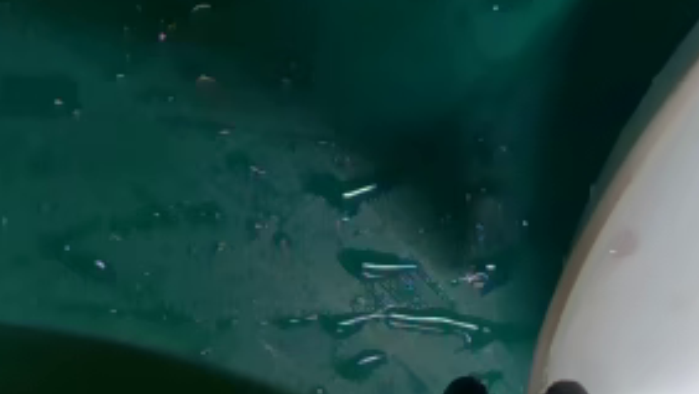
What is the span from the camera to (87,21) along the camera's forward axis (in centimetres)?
9.1

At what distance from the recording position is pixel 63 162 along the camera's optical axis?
4.01 inches

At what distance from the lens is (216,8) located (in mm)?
90

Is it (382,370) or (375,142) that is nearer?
(375,142)

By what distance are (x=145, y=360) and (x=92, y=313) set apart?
0.033 feet

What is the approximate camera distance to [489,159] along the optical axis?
9.8cm

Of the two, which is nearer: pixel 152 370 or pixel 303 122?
pixel 303 122

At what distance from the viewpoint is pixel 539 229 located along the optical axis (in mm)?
104

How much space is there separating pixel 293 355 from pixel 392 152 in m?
0.036

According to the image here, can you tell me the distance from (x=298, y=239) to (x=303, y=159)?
12mm

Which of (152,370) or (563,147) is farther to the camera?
(152,370)

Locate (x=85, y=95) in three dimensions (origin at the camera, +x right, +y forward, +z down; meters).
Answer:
(-0.029, 0.097, -0.012)

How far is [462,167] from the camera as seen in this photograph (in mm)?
99

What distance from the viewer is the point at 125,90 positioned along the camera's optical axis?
96 millimetres

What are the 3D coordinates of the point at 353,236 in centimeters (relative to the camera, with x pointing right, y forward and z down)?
(0.1, 10.6, 0.5)

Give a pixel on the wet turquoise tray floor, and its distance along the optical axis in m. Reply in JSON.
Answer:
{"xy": [92, 58], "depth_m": 0.094}

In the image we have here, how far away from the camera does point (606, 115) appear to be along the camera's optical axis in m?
0.093
